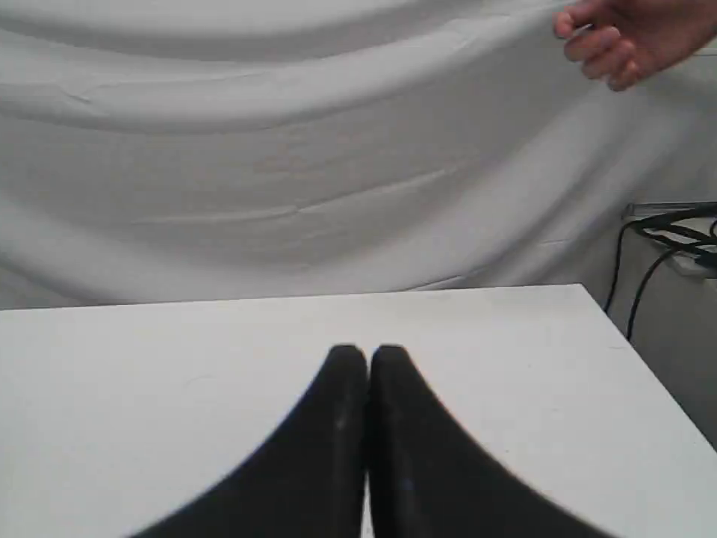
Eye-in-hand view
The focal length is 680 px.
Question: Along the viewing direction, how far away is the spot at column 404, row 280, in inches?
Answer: Depth: 51.0 inches.

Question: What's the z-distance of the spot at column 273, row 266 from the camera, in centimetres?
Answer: Its depth is about 126.7 centimetres.

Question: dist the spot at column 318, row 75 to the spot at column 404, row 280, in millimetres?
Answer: They're about 428 millimetres apart.

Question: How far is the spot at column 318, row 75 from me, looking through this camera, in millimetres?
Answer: About 1069 millimetres.

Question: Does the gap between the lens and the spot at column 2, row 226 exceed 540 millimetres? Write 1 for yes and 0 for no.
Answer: 1

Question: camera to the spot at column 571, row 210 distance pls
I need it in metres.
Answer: I'd estimate 1.254 metres.

